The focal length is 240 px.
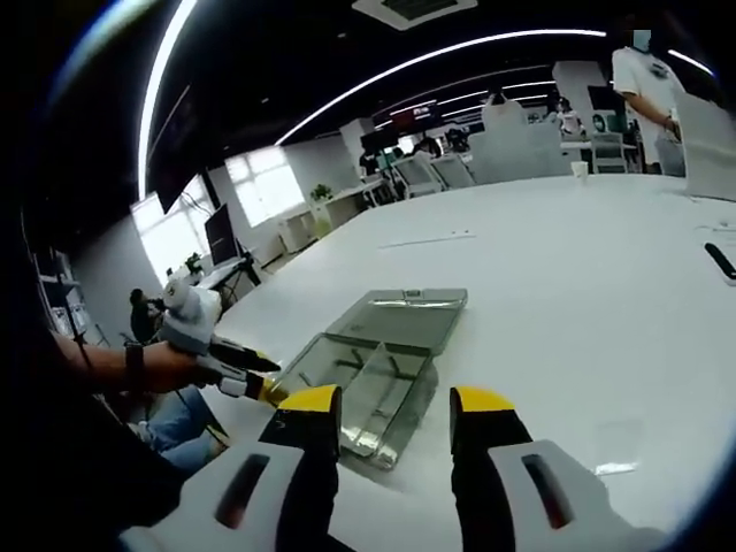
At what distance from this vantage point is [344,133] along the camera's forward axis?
5661 mm

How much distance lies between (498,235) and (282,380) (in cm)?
48.9

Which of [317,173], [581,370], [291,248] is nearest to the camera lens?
[581,370]

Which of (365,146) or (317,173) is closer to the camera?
(365,146)

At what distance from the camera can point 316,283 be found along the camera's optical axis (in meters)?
0.63

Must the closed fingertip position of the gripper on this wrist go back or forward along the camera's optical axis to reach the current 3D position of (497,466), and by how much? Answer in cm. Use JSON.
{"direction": "back", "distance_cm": 8.1}

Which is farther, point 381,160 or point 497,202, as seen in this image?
point 381,160

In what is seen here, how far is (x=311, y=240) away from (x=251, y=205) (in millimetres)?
1570

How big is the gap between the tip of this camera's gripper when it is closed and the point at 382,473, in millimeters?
116

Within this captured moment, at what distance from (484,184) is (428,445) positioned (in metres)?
1.15

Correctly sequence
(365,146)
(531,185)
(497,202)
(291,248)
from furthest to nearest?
(291,248) → (365,146) → (531,185) → (497,202)

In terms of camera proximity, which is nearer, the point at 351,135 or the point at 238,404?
the point at 238,404

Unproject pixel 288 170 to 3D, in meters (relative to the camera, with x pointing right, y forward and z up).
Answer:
(-2.339, 5.010, 2.628)

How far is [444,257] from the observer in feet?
1.61

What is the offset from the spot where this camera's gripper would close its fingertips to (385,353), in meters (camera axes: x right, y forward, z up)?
(-0.012, 0.120, -0.020)

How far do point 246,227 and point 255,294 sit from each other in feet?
14.78

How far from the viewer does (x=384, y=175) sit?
4.34 metres

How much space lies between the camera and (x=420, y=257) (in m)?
0.53

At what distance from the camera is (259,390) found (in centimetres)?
24.2

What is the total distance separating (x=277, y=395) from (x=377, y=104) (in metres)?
6.50

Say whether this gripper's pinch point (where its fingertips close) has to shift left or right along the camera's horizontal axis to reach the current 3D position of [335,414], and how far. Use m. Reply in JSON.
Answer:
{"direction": "left", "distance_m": 0.031}

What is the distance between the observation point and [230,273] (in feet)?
2.59

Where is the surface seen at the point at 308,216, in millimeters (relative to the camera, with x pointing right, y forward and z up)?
(-1599, 4699, 1329)

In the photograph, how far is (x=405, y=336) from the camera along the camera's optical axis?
0.28 meters

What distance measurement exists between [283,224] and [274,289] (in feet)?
14.69

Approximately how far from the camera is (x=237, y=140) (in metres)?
3.60

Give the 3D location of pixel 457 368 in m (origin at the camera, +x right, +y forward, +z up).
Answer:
(0.075, 0.241, -0.093)
